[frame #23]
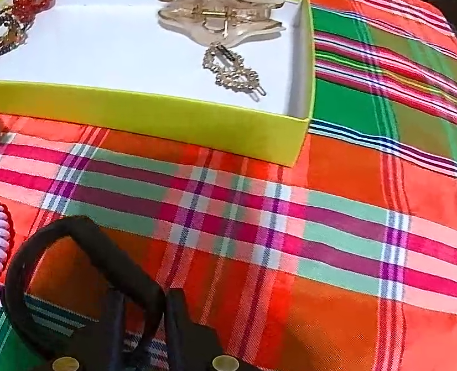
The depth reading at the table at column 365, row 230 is 0.155 m.
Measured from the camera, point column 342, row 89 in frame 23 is 0.212 m away.
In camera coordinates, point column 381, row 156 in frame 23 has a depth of 0.181 m.
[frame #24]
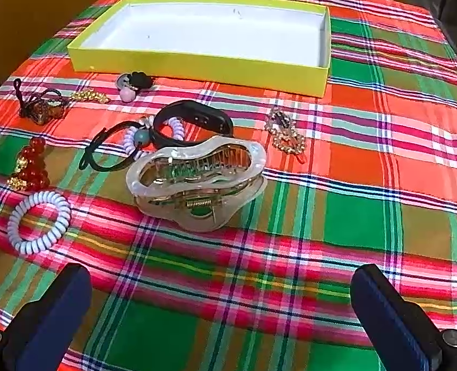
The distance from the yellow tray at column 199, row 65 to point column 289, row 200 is 0.158 m.
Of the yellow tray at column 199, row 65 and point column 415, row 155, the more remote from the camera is the yellow tray at column 199, row 65.
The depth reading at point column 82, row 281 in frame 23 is 0.129 m.
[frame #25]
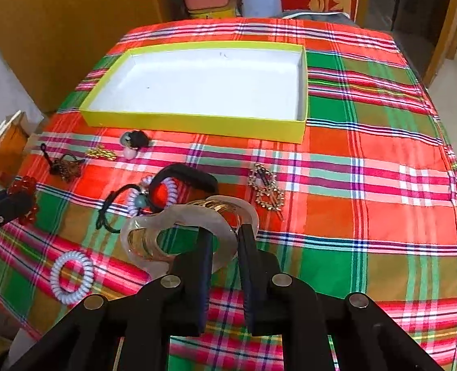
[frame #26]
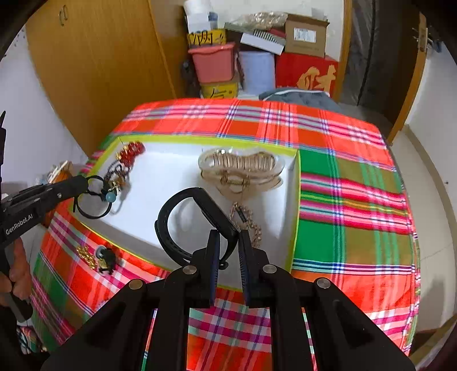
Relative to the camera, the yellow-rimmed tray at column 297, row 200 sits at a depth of 0.149 m.
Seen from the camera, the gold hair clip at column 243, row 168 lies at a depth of 0.169 m.
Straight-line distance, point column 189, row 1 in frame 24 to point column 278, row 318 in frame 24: 0.393 m.
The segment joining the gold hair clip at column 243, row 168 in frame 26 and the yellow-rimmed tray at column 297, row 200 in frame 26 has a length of 0.060 m.
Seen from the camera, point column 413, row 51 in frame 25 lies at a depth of 1.160 m.
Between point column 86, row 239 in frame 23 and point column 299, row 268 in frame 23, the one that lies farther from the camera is point column 299, row 268 in frame 23.
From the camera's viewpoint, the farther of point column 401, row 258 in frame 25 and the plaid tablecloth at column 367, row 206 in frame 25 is the plaid tablecloth at column 367, row 206 in frame 25.
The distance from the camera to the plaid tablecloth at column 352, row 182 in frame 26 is 0.184 m.
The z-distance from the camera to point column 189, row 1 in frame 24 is 0.393 m.
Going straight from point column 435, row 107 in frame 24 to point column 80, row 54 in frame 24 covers 0.381 m.
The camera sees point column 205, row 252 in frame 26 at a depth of 0.096 m.
